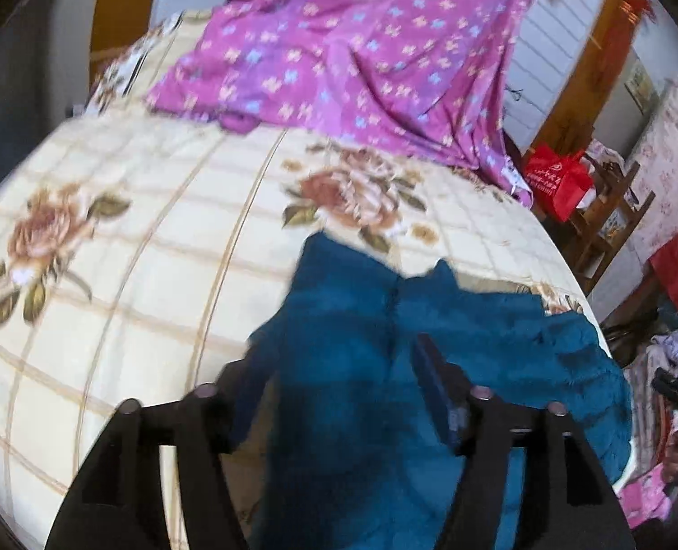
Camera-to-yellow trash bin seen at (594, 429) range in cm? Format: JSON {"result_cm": null}
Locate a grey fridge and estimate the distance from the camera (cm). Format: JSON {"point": null, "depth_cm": null}
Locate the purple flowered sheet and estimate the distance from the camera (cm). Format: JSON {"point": [368, 58], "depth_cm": 65.8}
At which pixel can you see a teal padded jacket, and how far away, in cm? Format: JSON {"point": [482, 345], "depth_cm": 23.7}
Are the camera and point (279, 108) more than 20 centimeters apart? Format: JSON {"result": true}
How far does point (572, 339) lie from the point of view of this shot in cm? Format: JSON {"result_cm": 29.5}
